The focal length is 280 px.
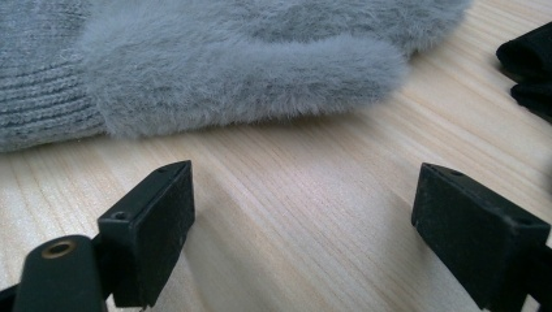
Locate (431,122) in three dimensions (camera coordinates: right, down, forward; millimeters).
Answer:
(69, -15, 125)

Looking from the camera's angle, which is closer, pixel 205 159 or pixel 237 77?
pixel 237 77

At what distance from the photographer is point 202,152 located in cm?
11.7

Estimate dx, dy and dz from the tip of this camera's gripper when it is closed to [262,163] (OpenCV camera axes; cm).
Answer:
(-1.4, -0.4, 0.3)

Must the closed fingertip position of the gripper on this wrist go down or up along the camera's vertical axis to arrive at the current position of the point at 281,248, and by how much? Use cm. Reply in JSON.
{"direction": "down", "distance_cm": 2.6}

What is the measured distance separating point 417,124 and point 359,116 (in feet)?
0.083

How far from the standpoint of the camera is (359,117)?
12.6cm

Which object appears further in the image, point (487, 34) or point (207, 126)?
point (487, 34)

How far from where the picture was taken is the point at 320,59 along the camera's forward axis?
0.297ft

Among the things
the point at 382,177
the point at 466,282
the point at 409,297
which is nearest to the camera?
the point at 466,282

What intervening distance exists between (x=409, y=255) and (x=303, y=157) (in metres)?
0.052

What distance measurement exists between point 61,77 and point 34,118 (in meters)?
0.019

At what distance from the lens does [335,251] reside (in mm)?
98

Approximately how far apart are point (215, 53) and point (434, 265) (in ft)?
0.338

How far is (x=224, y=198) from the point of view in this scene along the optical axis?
0.354 feet

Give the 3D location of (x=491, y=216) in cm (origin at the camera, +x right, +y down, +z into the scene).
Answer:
(4.7, 1.3, 6.1)

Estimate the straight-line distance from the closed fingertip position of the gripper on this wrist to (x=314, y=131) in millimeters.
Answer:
21

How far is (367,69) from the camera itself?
0.295ft

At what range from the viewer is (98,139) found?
12.1 centimetres

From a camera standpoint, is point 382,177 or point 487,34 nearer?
point 382,177

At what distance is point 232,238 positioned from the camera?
100mm

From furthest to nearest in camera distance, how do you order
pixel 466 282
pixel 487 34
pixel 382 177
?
pixel 487 34 → pixel 382 177 → pixel 466 282

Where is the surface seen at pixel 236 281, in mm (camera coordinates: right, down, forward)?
(-13, 42, 93)

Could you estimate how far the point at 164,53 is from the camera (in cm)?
9.4

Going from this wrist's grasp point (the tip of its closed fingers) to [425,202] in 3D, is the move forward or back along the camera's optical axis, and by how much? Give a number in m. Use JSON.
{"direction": "back", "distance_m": 0.028}

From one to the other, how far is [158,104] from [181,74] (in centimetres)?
1.4

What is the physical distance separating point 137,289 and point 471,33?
192 millimetres
